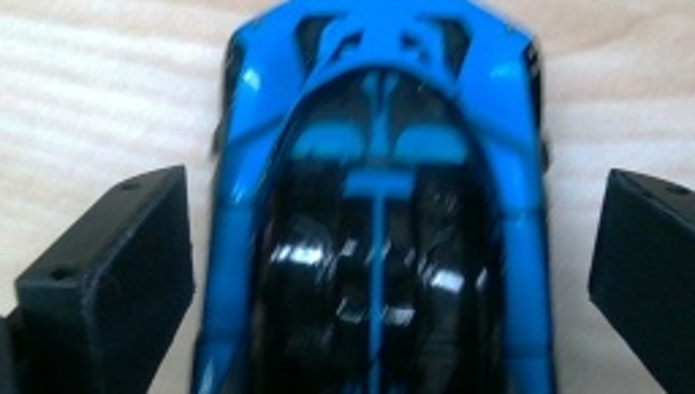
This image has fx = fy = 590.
Compared to the point at <278, 324>, how much farther from the lens is the point at <636, 91>, in centimetres? Round it.
7 cm
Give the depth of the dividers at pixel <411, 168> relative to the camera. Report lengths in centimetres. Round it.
not visible
Guess how far the toy car at pixel <384, 248> is from the lens. Report lengths in centimetres. Round it.
8 cm
